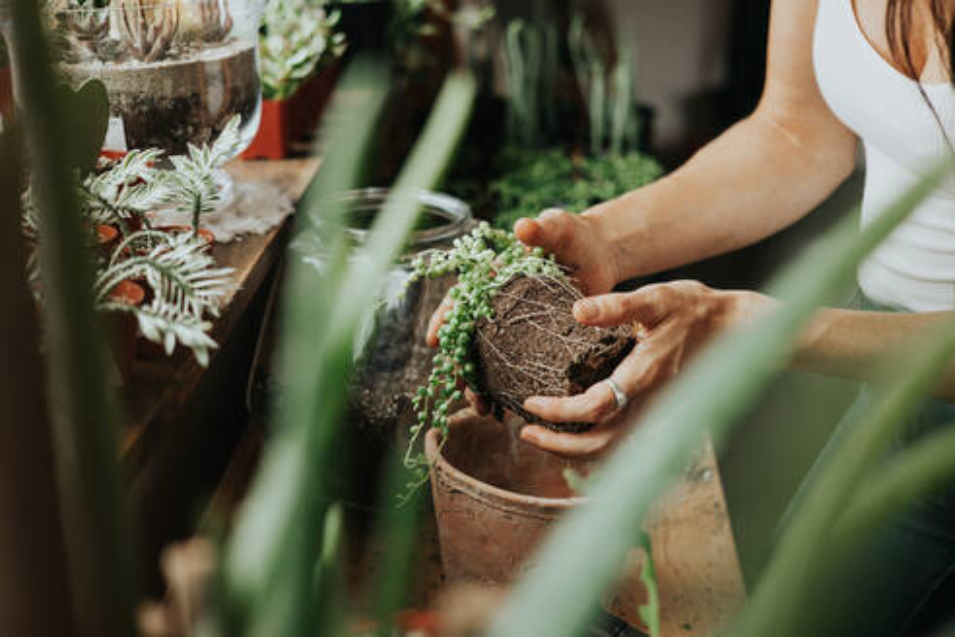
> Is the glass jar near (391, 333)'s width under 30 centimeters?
Yes.
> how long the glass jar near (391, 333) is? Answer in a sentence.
It's about 23.4 centimeters long.
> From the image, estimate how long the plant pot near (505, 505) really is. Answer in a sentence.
I'd put the plant pot near (505, 505) at 18.6 centimeters.
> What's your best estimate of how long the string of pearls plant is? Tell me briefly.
close to 18.5 centimeters
